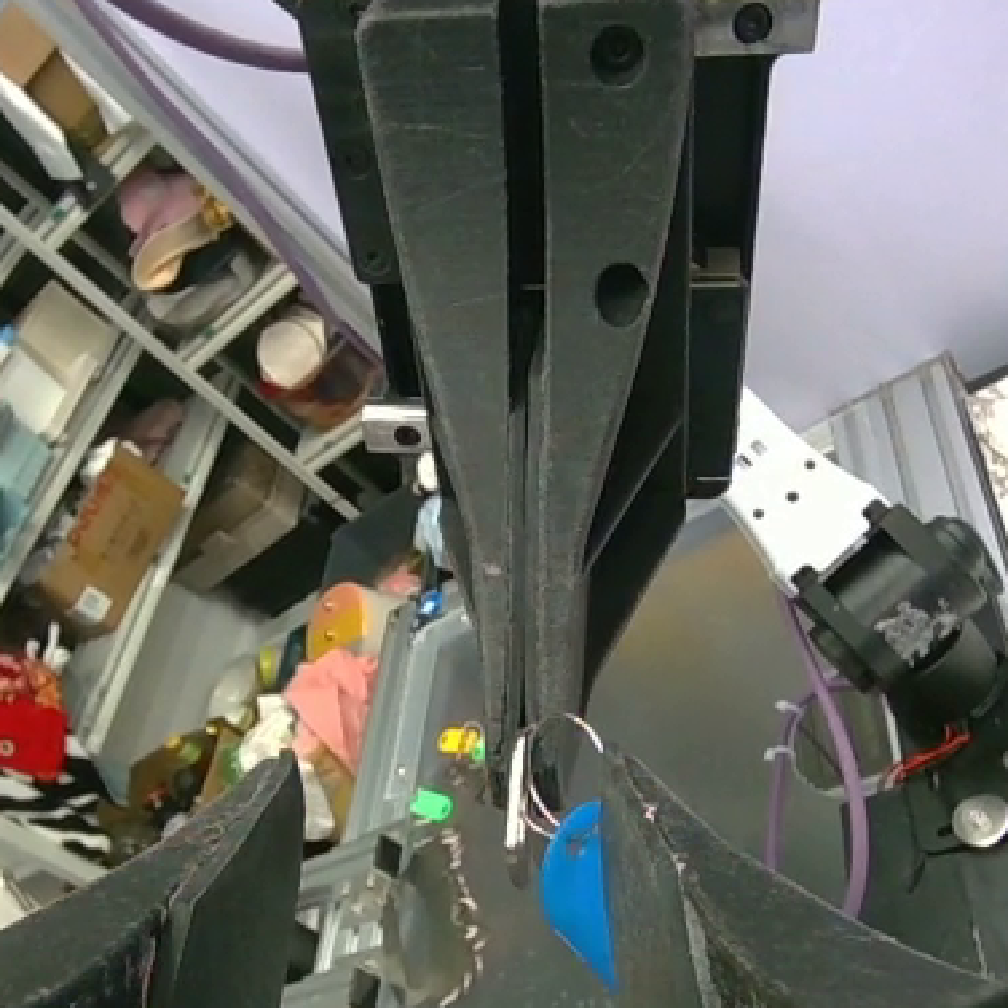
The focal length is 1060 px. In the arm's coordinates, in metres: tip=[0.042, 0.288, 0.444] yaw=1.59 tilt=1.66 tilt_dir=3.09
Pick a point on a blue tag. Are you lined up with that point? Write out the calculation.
Blue tag: pixel (572, 877)
Spot straight below the gripper: (570, 863)
Offset right in the picture ≈ -0.002 m
Offset up in the picture ≈ 0.000 m
Picture right, in the arm's axes = (cos(yaw), sin(yaw)) = (cos(1.59), sin(1.59)) = (-0.019, 1.000)
Picture up, in the arm's axes = (-sin(yaw), cos(yaw)) = (-1.000, -0.019)
Move = offset right × picture right + offset up × picture up = -0.002 × (-0.019, 1.000) + 0.000 × (-1.000, -0.019) = (0.000, -0.002) m
Target = tip + move = (0.042, 0.288) + (0.000, -0.002) = (0.042, 0.286) m
Distance to move = √(0.000² + (-0.002)²) = 0.002 m
Lined up (within 0.02 m)? 0.002 < 0.02, so yes
